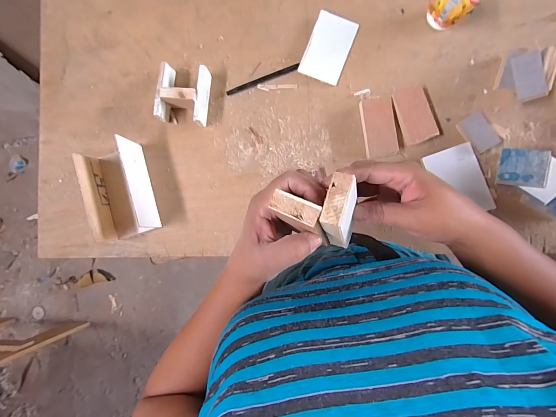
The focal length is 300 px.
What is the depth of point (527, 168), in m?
0.415
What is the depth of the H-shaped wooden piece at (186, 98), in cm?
48.7
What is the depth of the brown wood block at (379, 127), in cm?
46.4
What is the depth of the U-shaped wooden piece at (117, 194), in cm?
48.8
